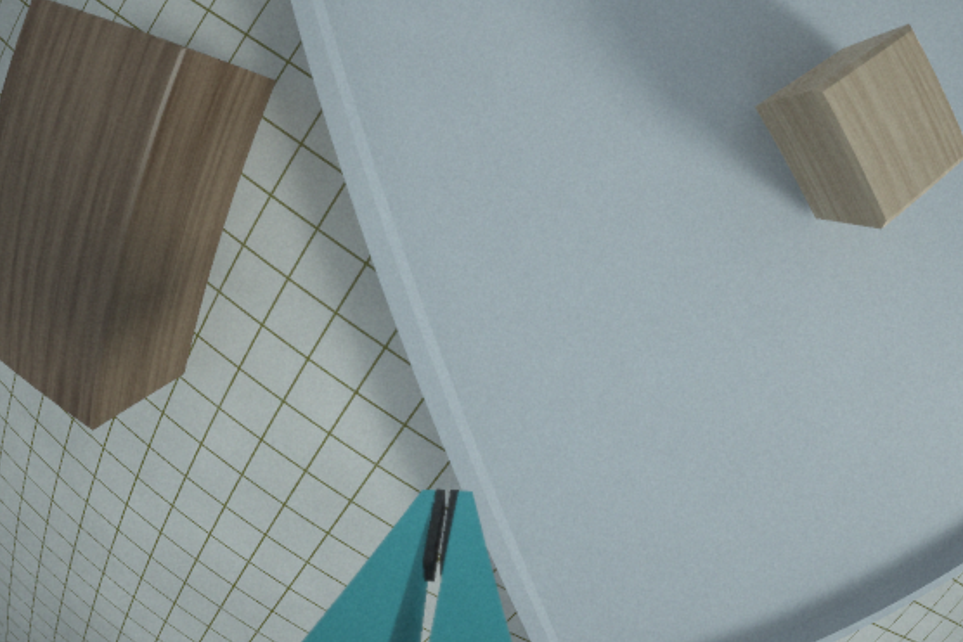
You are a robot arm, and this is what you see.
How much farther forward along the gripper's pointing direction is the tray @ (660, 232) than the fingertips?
4.6 cm

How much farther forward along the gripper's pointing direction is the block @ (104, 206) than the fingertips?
0.8 cm

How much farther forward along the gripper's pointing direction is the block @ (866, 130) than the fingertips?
1.2 cm

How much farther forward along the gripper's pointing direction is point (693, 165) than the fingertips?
4.6 cm

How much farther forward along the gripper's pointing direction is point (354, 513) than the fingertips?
4.9 cm

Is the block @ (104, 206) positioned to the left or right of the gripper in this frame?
Left

